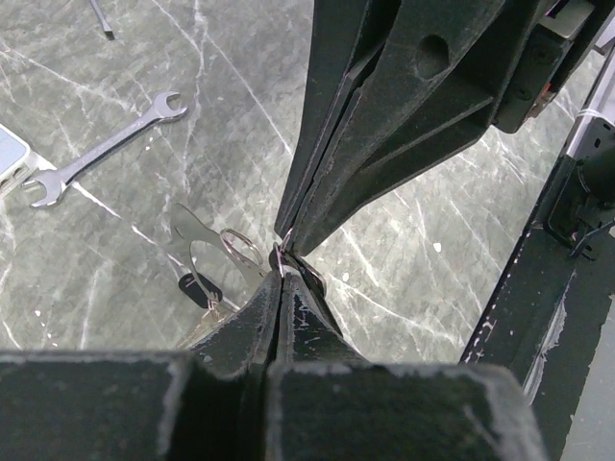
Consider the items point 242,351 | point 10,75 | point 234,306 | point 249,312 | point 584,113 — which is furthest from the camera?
point 584,113

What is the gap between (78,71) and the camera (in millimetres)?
410

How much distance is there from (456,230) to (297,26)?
301 millimetres

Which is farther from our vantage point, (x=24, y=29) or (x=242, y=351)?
(x=24, y=29)

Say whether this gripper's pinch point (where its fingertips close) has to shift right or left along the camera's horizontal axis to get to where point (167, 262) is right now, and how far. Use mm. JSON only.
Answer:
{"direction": "left", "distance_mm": 116}

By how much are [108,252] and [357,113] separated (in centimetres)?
31.5

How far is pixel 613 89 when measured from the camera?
576 mm

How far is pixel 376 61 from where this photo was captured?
107 mm

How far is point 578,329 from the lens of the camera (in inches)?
16.77

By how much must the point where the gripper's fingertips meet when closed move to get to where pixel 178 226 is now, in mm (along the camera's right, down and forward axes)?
(-110, -22, 229)

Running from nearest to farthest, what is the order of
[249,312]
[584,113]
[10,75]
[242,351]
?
[242,351], [249,312], [10,75], [584,113]

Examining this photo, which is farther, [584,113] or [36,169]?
[584,113]

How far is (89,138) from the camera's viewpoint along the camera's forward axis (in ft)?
1.27

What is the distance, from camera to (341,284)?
0.39 meters

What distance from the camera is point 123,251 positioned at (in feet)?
1.18

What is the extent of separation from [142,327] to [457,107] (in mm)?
307

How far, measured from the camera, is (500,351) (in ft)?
1.32

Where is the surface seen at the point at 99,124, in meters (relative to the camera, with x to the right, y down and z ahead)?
(-0.201, -0.102, 0.396)

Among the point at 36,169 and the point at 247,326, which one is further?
the point at 36,169

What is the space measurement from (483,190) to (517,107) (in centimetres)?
36.3

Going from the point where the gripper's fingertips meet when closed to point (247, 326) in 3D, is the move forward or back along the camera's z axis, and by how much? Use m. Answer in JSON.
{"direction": "back", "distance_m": 0.055}

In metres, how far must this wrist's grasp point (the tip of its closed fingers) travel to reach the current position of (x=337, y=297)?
0.24

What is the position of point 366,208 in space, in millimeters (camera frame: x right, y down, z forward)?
(60, -22, 426)

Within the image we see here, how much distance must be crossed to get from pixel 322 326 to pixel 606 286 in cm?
48.4

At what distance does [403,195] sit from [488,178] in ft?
0.37

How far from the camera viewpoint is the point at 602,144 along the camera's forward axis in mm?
525

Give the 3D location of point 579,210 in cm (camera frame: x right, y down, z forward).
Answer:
(31.0, -2.2, 47.3)
